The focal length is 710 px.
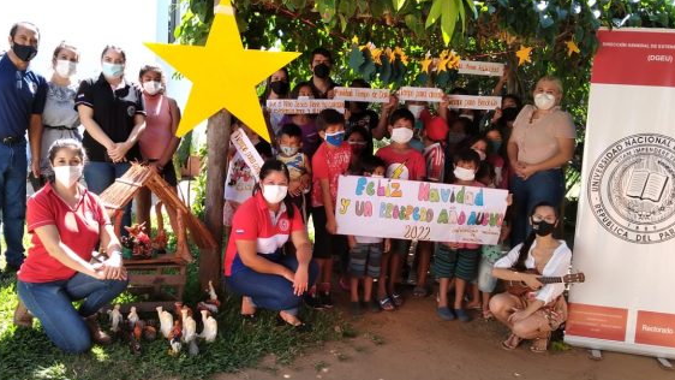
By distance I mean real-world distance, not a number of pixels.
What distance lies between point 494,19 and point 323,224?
1.94m

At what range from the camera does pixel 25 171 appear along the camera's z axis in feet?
17.9

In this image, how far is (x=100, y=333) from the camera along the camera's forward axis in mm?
4366

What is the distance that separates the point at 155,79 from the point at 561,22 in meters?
3.05

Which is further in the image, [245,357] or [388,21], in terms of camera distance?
[388,21]

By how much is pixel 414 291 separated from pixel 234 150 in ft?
6.27

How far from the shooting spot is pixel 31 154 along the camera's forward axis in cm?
573

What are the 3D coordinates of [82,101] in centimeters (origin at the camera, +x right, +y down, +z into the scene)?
(-189, -65, 521)

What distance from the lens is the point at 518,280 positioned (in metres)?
4.91

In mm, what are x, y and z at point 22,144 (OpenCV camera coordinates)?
(-2420, -346, 5401)

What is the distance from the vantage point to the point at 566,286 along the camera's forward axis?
5.07m

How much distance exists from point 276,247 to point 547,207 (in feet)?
6.03

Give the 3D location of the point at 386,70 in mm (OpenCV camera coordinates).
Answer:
(394, -972, 5821)

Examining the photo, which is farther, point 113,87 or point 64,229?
point 113,87

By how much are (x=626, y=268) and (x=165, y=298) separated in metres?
3.22

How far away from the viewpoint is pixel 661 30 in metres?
4.73

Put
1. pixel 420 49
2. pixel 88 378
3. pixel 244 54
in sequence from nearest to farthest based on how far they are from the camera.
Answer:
pixel 88 378
pixel 244 54
pixel 420 49

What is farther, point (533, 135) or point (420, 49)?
point (420, 49)

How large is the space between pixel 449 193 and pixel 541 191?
0.66 meters

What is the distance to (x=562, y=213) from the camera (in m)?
5.76

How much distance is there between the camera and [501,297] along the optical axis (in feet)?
16.3

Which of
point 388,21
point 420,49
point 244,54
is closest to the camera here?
point 244,54

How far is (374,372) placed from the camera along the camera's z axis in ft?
14.6
